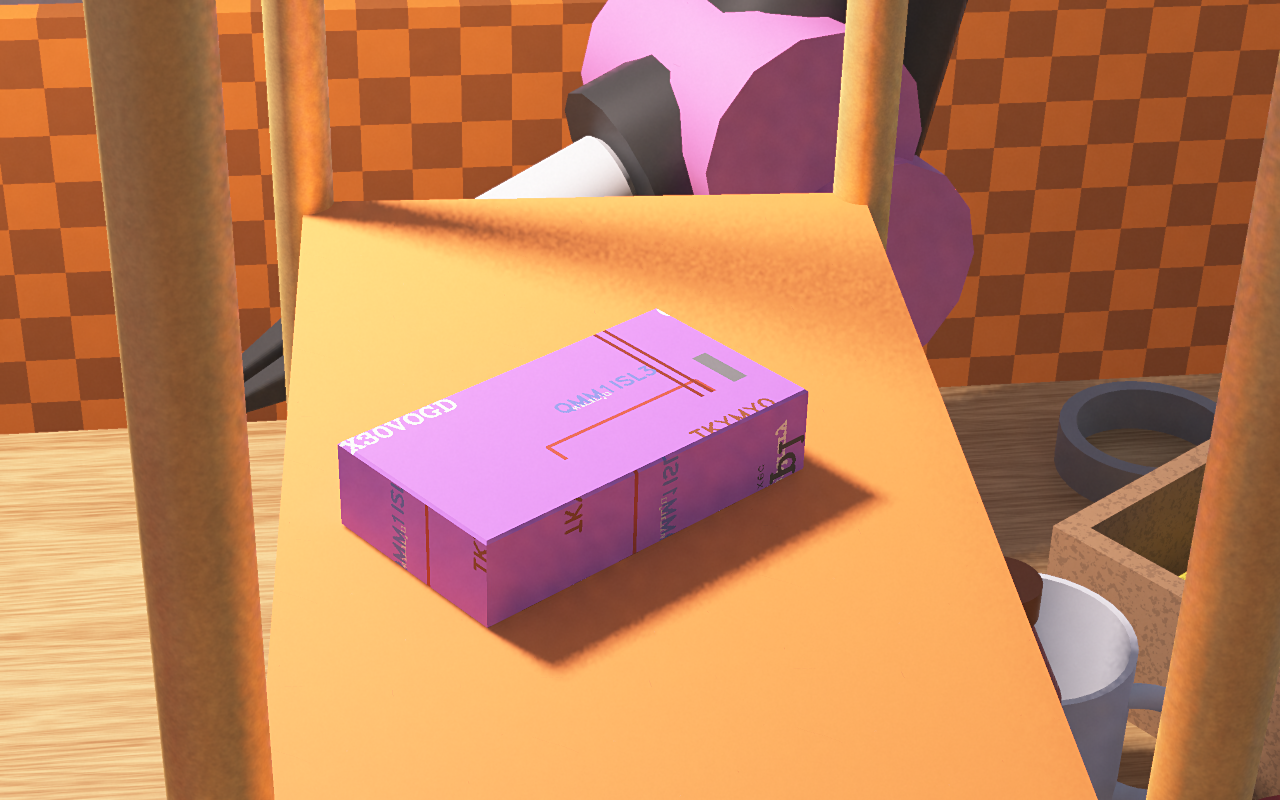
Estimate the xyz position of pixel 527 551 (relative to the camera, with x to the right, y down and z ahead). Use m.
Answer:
(-0.029, 0.039, 0.595)

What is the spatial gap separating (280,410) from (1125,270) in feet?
1.690

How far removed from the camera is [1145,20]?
4.334ft

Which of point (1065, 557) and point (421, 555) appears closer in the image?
point (421, 555)

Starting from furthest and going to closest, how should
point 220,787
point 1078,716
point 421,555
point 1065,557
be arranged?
point 1065,557, point 1078,716, point 421,555, point 220,787

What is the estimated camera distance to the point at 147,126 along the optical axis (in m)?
0.366

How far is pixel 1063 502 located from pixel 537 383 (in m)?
0.568

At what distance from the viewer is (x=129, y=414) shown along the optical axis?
1.308 ft

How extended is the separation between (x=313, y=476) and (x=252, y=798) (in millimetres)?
223

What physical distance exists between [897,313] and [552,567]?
19.1cm

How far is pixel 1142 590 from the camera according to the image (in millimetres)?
981

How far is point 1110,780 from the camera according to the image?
922 mm

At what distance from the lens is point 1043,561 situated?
111.7cm

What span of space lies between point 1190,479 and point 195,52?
2.509 ft

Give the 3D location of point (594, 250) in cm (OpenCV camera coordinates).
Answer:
(-1.5, -5.0, 77.9)

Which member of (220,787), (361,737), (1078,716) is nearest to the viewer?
(220,787)

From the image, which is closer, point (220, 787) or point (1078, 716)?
point (220, 787)

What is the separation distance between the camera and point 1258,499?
1.389 ft

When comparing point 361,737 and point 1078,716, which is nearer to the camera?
point 361,737

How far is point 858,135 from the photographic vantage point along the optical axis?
2.628ft

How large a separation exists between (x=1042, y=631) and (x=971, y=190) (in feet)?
1.495

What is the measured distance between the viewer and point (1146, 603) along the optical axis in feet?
3.220

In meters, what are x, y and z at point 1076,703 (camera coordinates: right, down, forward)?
(0.166, 0.115, 0.881)
